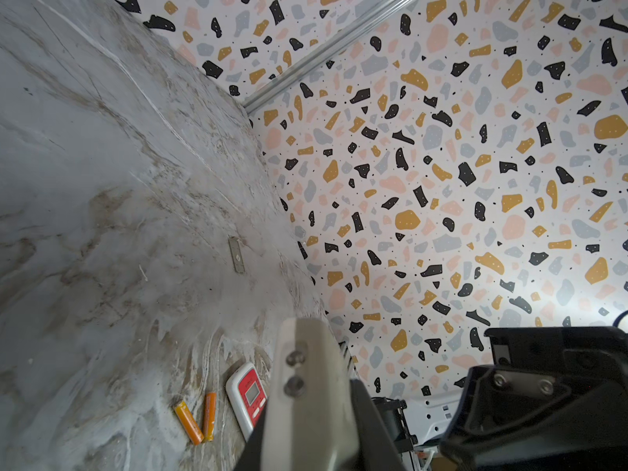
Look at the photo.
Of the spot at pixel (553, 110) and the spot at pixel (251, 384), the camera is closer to the spot at pixel (251, 384).
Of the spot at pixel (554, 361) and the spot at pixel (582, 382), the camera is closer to the spot at pixel (582, 382).
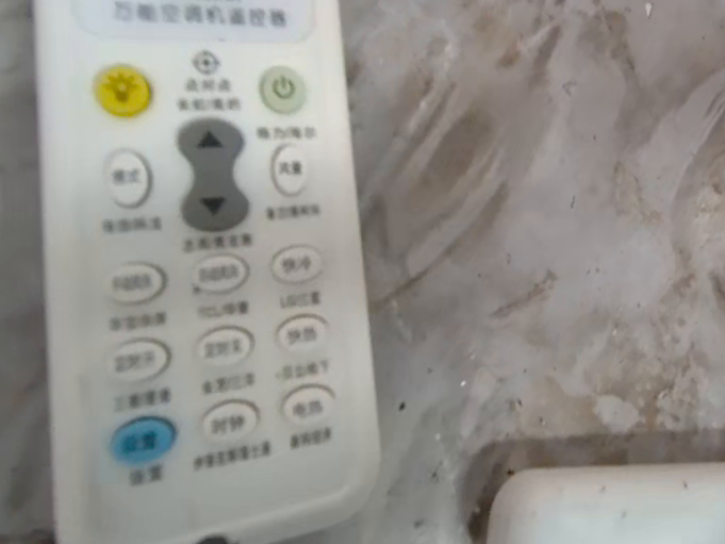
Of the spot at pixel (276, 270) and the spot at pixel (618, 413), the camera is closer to the spot at pixel (276, 270).
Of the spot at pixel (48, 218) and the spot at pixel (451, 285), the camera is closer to the spot at pixel (48, 218).
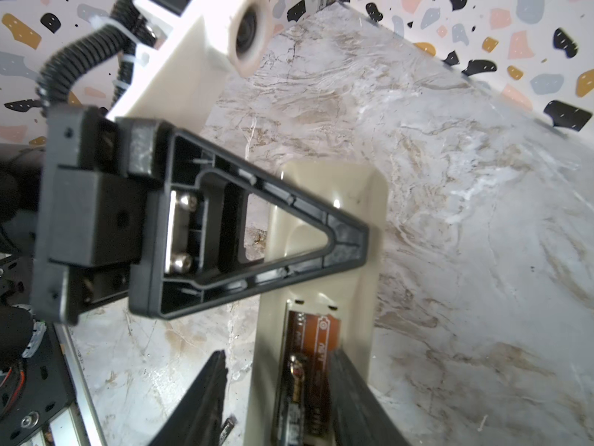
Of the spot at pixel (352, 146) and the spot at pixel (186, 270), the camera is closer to the spot at pixel (186, 270).
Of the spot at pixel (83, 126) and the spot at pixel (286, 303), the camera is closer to the spot at pixel (83, 126).
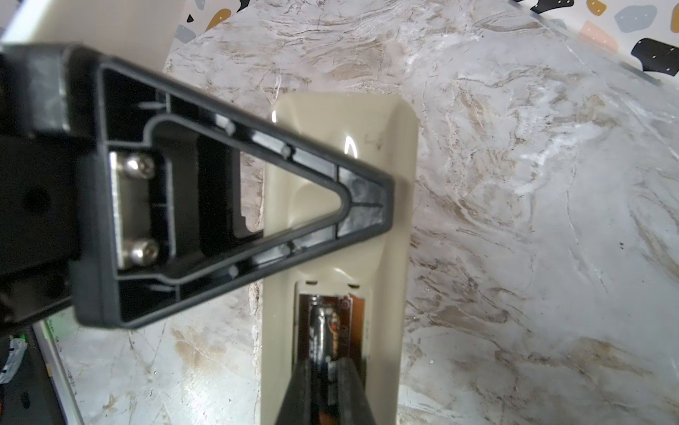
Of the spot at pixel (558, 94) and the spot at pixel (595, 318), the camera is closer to the spot at pixel (595, 318).
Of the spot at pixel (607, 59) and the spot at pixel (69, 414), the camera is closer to the spot at pixel (69, 414).
